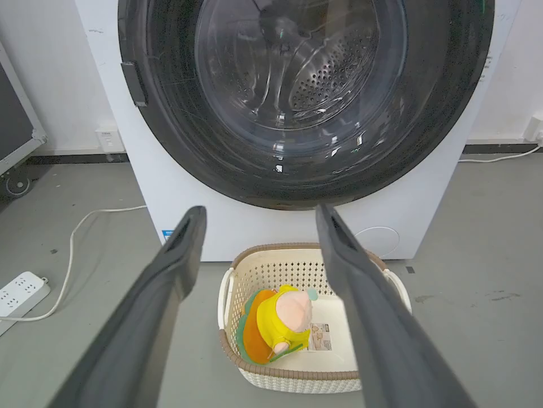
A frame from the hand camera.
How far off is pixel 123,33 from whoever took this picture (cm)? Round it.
34 centimetres.
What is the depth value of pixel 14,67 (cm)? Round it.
90 centimetres.
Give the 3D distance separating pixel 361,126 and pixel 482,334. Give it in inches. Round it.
20 inches.
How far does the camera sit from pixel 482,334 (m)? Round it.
0.56 metres.
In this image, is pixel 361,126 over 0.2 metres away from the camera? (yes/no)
Yes.
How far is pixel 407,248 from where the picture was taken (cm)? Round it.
65 centimetres.
